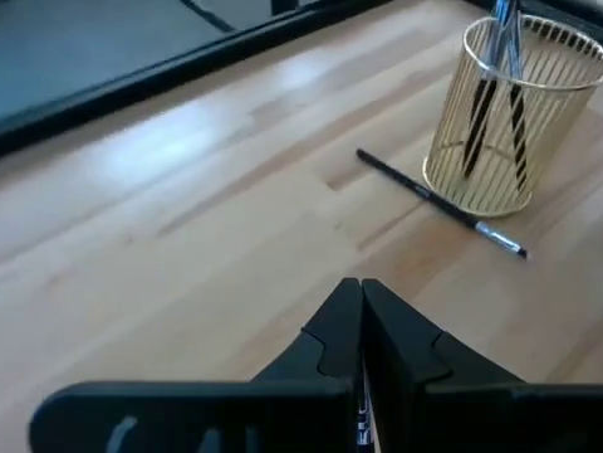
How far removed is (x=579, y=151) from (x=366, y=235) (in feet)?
0.657

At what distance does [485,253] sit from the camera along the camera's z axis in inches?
10.09

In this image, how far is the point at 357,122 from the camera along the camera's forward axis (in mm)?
340

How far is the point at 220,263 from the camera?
25.6cm

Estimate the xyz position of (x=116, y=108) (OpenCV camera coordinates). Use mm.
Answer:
(-154, -98, 349)

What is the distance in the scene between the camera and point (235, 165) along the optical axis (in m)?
0.310

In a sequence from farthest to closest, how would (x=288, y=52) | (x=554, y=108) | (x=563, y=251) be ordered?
(x=288, y=52) → (x=563, y=251) → (x=554, y=108)

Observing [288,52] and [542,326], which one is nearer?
[542,326]

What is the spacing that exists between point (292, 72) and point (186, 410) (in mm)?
386

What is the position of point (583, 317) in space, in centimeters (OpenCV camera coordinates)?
(16.6, 5.4, 22.7)

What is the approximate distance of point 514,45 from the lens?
227mm

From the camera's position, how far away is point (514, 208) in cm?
27.6

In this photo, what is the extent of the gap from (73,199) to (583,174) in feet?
1.234

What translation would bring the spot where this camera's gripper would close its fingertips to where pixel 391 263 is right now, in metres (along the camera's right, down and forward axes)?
(0.039, 0.003, 0.145)

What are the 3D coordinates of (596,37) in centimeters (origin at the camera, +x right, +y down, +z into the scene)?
(30.4, -19.5, 39.7)

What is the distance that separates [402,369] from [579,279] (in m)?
0.237

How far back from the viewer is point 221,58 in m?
0.385

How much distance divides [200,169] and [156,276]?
0.304ft

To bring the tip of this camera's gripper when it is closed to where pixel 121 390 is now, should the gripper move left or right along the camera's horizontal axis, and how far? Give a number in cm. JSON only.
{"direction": "left", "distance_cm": 3.2}

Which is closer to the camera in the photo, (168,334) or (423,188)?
(168,334)

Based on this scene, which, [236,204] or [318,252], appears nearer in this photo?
[318,252]

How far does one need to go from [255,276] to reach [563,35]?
250 mm

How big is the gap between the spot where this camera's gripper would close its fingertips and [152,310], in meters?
0.167

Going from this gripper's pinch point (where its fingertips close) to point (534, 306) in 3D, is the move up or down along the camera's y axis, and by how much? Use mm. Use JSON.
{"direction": "down", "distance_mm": 28}

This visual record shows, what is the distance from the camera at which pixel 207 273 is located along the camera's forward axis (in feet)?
0.827

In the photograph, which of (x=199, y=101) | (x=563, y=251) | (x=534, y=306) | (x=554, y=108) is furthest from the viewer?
(x=199, y=101)

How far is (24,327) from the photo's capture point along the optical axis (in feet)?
0.766
